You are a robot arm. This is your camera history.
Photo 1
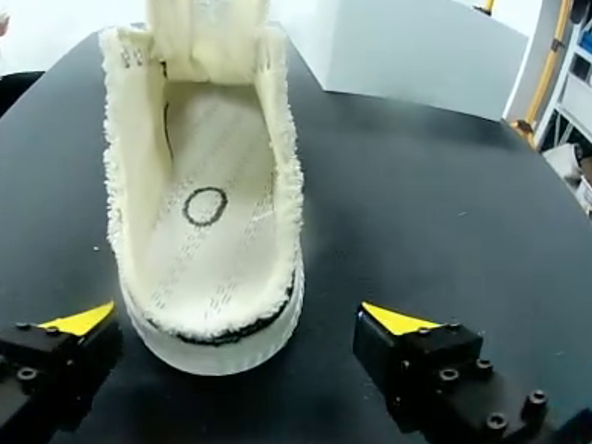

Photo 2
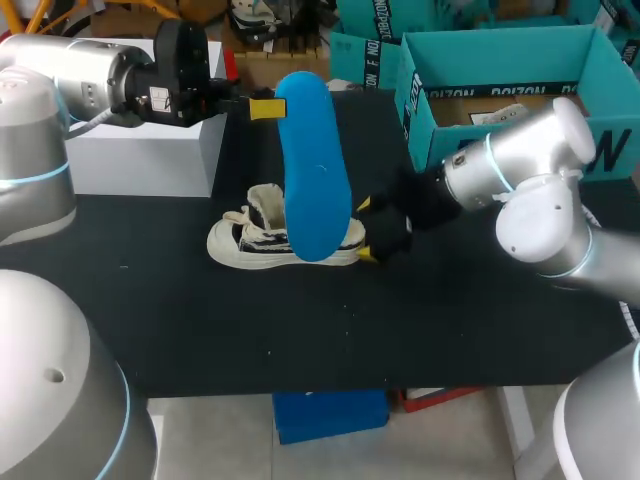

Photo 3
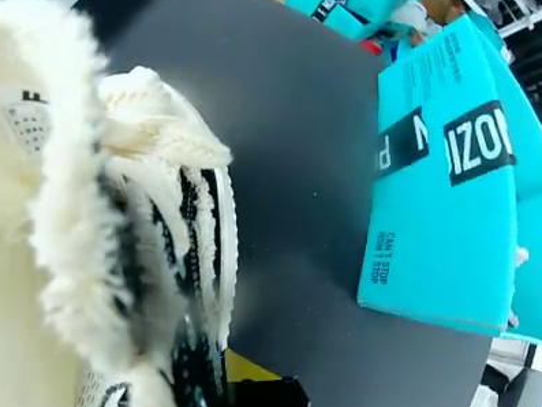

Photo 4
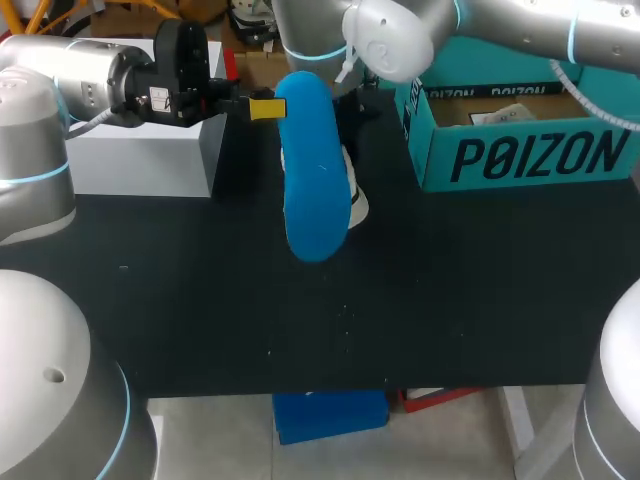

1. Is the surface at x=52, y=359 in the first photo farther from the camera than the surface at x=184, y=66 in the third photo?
Nope
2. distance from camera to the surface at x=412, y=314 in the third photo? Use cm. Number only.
18.9
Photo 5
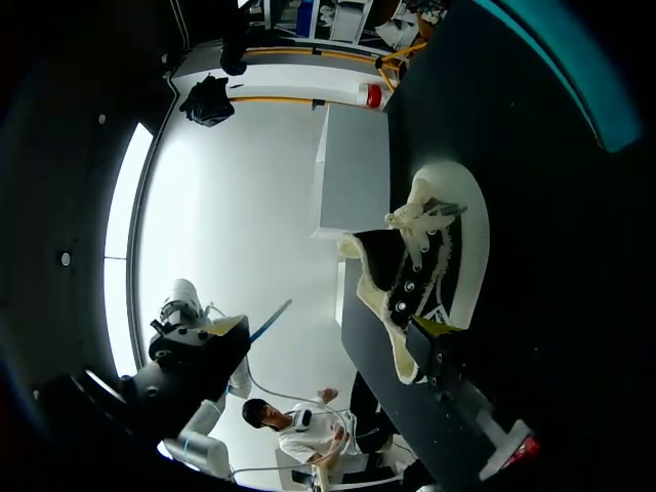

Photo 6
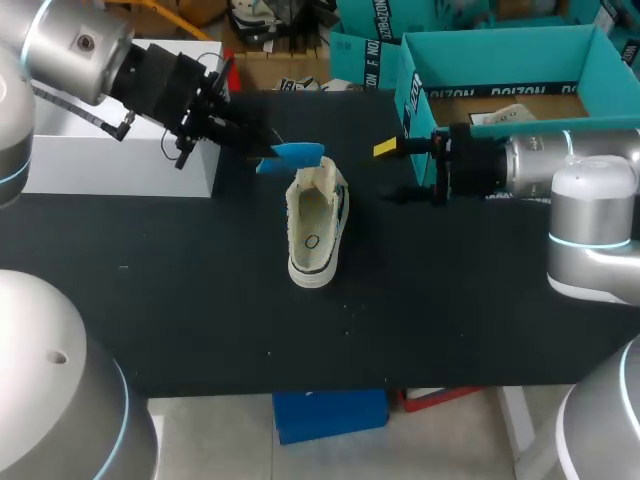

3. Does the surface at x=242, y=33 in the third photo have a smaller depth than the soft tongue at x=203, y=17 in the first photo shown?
Nope
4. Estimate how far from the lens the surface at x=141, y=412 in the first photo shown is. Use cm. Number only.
9.9
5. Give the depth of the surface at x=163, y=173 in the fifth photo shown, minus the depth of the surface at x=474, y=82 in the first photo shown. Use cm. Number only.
111.5
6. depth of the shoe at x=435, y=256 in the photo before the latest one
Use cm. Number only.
17.8
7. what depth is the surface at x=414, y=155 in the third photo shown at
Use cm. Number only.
24.2
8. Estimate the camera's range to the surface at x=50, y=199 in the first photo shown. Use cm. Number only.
16.1
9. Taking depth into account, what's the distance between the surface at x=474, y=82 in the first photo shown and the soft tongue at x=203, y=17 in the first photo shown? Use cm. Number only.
34.8
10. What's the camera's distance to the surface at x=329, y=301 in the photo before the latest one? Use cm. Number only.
161.6
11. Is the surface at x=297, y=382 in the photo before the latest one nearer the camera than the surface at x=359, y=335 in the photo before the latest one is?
Nope
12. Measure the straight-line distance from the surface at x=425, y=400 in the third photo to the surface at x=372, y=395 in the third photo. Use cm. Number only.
12.5
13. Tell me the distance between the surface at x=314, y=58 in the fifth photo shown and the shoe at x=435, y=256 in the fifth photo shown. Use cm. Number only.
222.7
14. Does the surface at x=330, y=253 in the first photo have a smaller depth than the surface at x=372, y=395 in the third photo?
Yep
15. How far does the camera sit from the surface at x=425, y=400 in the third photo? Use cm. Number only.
28.6
